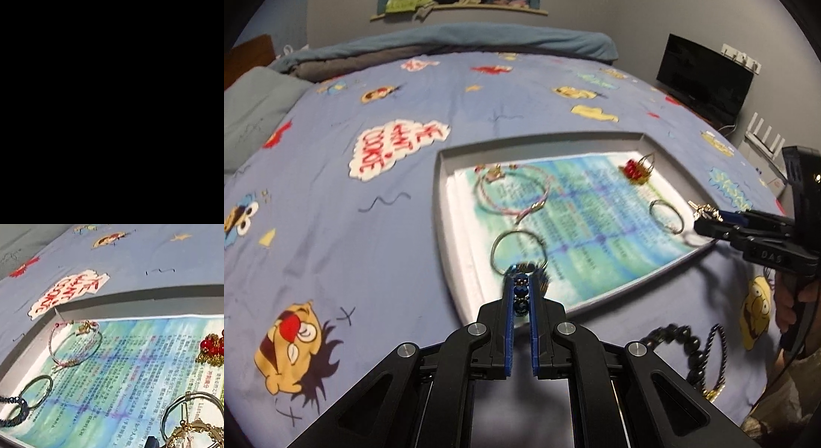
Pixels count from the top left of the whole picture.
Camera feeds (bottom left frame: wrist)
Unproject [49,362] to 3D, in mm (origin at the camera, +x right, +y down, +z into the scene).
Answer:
(-79, 29, 298)

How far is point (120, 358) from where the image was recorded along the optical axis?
0.242 metres

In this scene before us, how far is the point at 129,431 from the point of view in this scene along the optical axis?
17.0 centimetres

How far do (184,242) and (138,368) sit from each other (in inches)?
13.89

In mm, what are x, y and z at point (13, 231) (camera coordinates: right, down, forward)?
(-483, -483, 991)

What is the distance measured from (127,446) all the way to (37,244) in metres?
0.978

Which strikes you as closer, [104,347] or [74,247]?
[104,347]

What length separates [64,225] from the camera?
1103 millimetres

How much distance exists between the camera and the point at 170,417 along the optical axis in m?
0.163

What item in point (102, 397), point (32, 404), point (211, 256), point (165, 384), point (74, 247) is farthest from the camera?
point (74, 247)

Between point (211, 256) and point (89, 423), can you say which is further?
point (211, 256)

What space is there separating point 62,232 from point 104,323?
35.95 inches

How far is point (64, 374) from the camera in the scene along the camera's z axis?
0.263 metres

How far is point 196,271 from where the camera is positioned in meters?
0.335

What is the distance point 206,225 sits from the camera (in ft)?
1.766

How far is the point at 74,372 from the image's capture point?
25.8 centimetres

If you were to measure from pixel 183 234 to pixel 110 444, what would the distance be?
1.654 feet

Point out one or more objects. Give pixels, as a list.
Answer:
- pink cord bracelet (76, 347)
- dark blue bead bracelet (7, 411)
